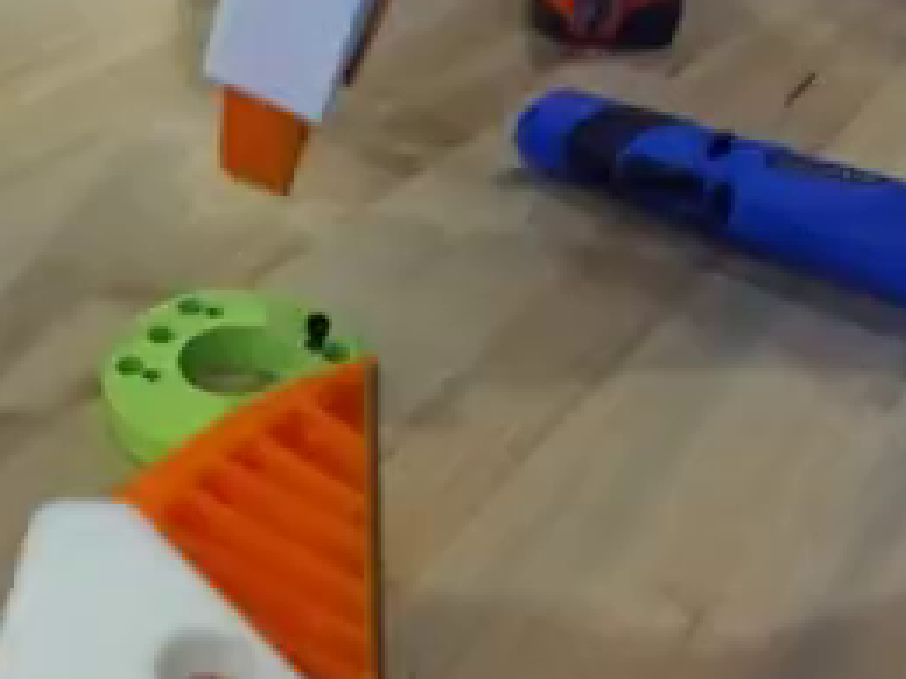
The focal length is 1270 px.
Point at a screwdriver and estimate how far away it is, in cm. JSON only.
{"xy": [848, 225], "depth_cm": 49.3}
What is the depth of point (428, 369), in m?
0.465
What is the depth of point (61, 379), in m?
0.450
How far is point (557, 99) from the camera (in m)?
0.565
